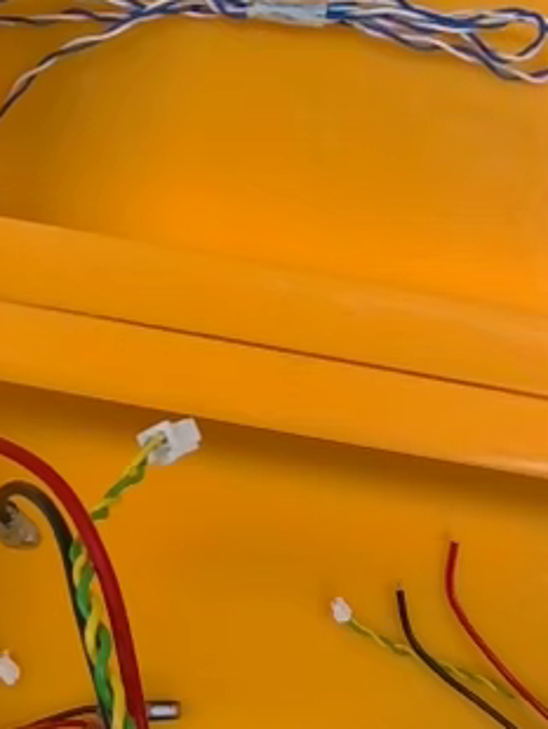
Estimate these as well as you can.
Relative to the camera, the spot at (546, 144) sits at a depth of 25 cm.
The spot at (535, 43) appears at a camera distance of 25 cm.
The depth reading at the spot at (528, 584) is 25 cm.
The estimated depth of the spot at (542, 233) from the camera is 25 cm.
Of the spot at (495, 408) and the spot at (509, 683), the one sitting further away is the spot at (509, 683).
